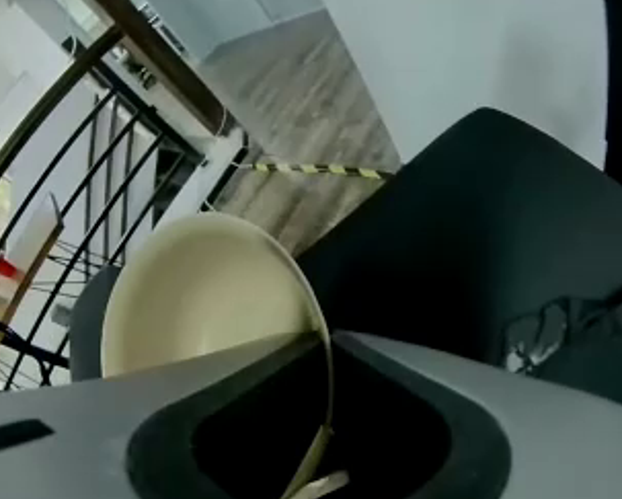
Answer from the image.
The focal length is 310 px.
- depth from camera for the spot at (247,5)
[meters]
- 2.843 m.
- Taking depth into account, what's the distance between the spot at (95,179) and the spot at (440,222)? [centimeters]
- 304.9 cm.
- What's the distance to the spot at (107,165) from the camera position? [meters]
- 2.534 m.
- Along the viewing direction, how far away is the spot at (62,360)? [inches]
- 58.1 in.
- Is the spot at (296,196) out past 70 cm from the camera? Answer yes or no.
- Yes.
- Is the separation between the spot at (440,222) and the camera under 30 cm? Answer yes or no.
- No.
